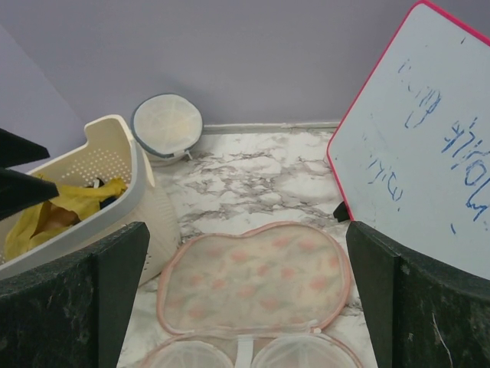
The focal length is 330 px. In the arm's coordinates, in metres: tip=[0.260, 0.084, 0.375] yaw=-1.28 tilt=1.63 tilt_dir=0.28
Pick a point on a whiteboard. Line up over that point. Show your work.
Whiteboard: pixel (455, 146)
Going straight down, the gripper lands: below the image
Offset right in the image ≈ 0.191 m
Offset up in the image ≈ 0.199 m
Image right, in the arm's axes = (cos(yaw), sin(yaw)) = (cos(-1.28), sin(-1.28)) = (0.287, -0.958)
Image up, in the arm's axes = (-sin(yaw), cos(yaw)) = (0.958, 0.287)
Move = offset right × image right + offset up × image up = 0.191 × (0.287, -0.958) + 0.199 × (0.958, 0.287) = (0.245, -0.126) m
Goal = tip + move = (0.260, 0.084) + (0.245, -0.126) = (0.505, -0.042) m
Length of the move = √(0.245² + (-0.126)²) = 0.276 m
Already lined up (within 0.02 m)? 0.276 ≥ 0.02, so no
